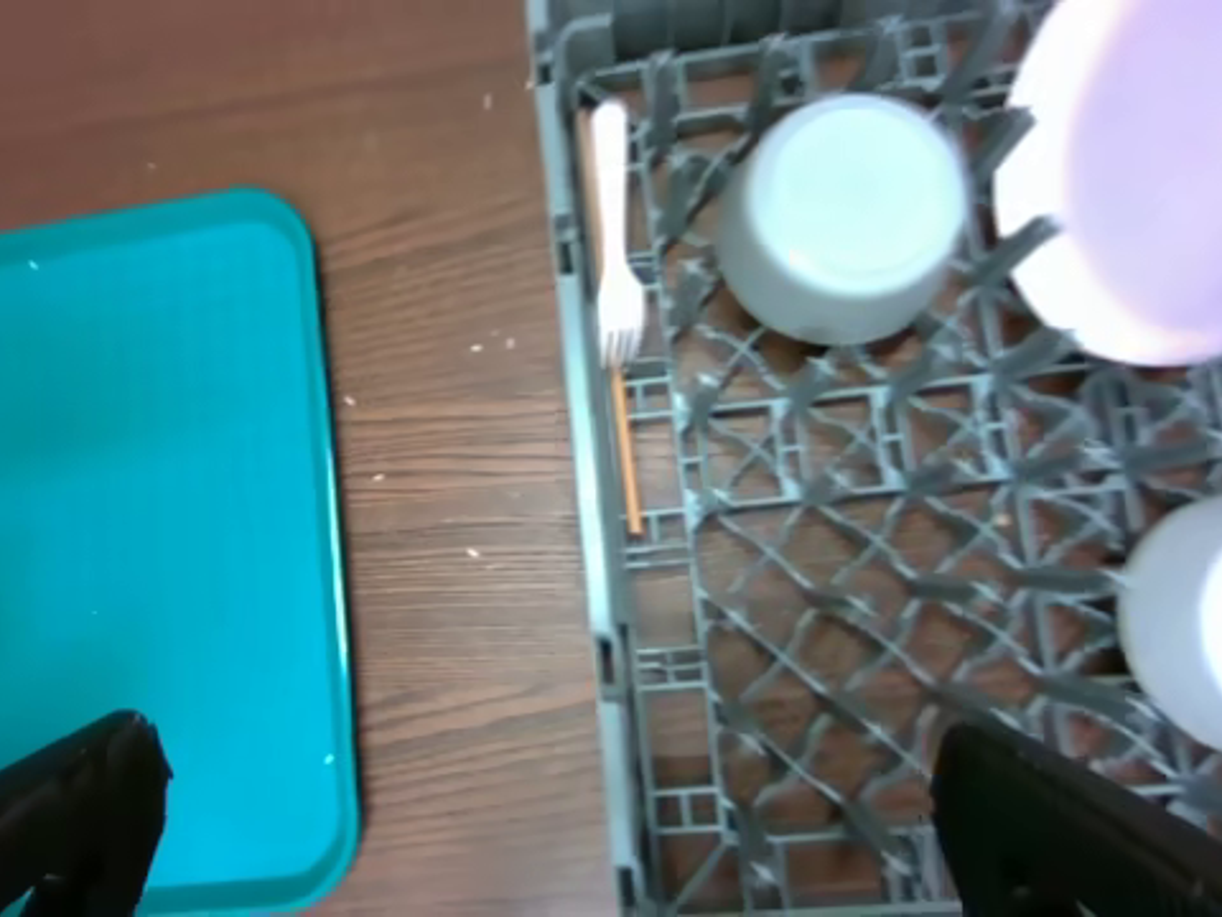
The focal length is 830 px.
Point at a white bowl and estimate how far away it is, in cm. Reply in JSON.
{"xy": [846, 217], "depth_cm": 36.6}
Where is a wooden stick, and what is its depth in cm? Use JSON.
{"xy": [625, 447], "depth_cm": 43.7}
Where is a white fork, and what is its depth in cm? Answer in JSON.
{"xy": [614, 230], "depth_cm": 43.8}
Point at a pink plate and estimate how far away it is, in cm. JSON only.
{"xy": [1192, 177], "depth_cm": 33.7}
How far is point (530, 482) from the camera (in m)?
0.467
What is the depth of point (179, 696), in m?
0.476
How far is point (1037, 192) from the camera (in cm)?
39.5
